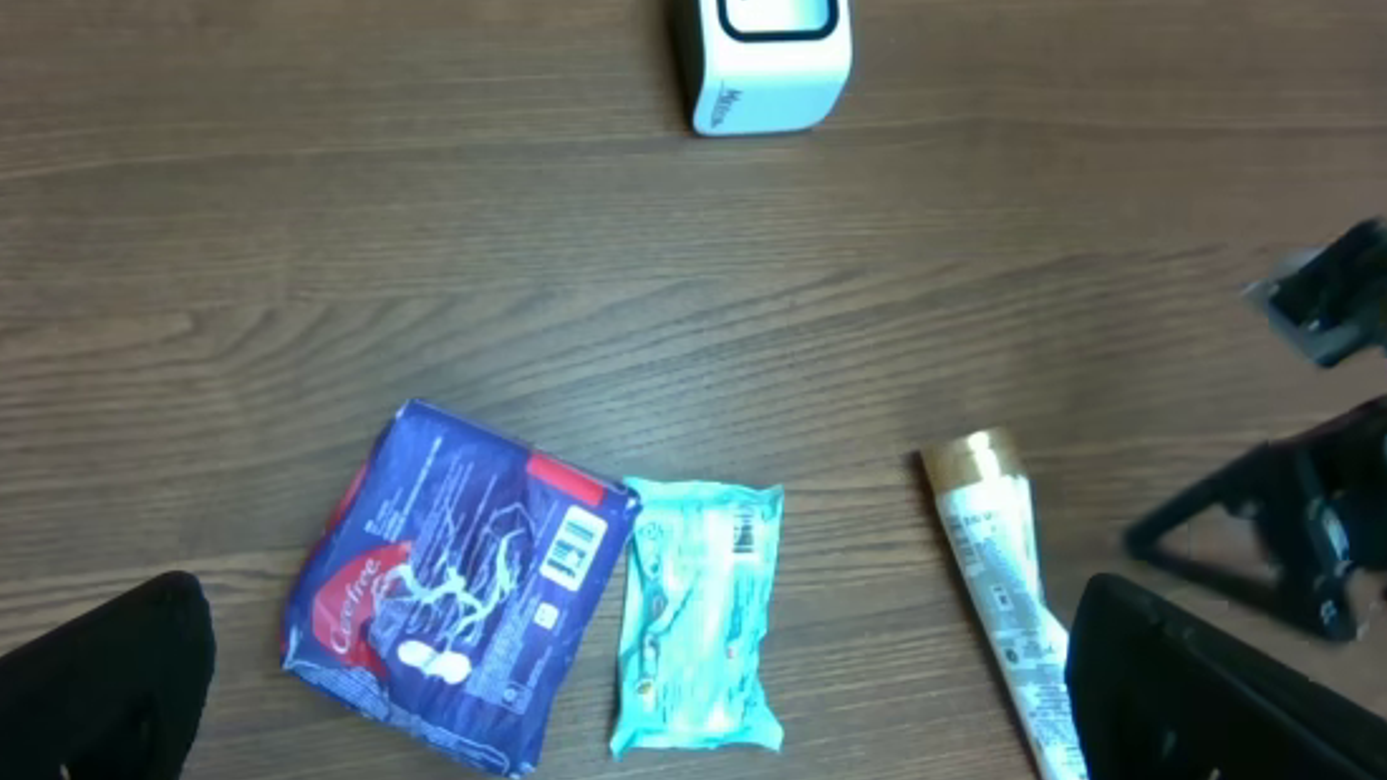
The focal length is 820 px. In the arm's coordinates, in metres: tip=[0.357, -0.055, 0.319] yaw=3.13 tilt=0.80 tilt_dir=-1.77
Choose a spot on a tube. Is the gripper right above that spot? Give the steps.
Tube: at (1002, 594)
Spot straight below the gripper: (502, 611)
Gap right in the picture ≈ 0.253 m
Gap up in the picture ≈ 0.009 m
Picture right, in the arm's axes = (cos(yaw), sin(yaw)) = (cos(3.13), sin(3.13)) = (-1.000, 0.012)
Picture up, in the arm's axes = (-sin(yaw), cos(yaw)) = (-0.012, -1.000)
Move = gap right × picture right + gap up × picture up = 0.253 × (-1.000, 0.012) + 0.009 × (-0.012, -1.000) = (-0.253, -0.006) m
New position = tip + move = (0.357, -0.055) + (-0.253, -0.006) = (0.104, -0.061) m
Length of the move = √((-0.253)² + (-0.006)²) = 0.253 m
Lined up (within 0.02 m)? 0.253 ≥ 0.02, so no
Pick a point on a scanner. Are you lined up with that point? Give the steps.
Scanner: at (770, 6)
Spot straight below the gripper: (502, 611)
Gap right in the picture ≈ 0.128 m
Gap up in the picture ≈ 0.317 m
Picture right, in the arm's axes = (cos(yaw), sin(yaw)) = (cos(3.13), sin(3.13)) = (-1.000, 0.012)
Picture up, in the arm's axes = (-sin(yaw), cos(yaw)) = (-0.012, -1.000)
Move = gap right × picture right + gap up × picture up = 0.128 × (-1.000, 0.012) + 0.317 × (-0.012, -1.000) = (-0.132, -0.315) m
New position = tip + move = (0.357, -0.055) + (-0.132, -0.315) = (0.225, -0.370) m
Length of the move = √((-0.132)² + (-0.315)²) = 0.342 m
Lined up (within 0.02 m)? 0.342 ≥ 0.02, so no
